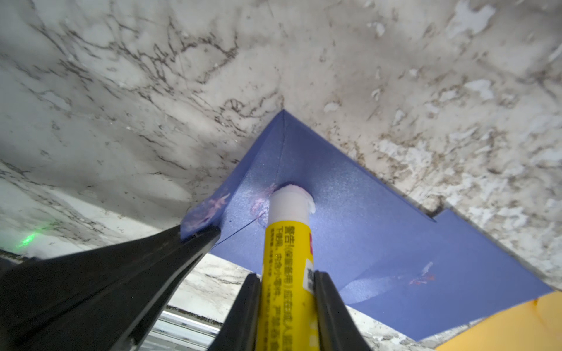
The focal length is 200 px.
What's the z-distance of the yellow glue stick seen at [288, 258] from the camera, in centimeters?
7.6 centimeters

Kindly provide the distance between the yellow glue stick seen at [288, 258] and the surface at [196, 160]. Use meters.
0.075 meters

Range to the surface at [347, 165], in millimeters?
109 millimeters

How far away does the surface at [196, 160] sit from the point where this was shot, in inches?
4.5 inches

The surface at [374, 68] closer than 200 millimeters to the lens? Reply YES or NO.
YES

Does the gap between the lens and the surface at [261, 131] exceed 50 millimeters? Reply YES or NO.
YES

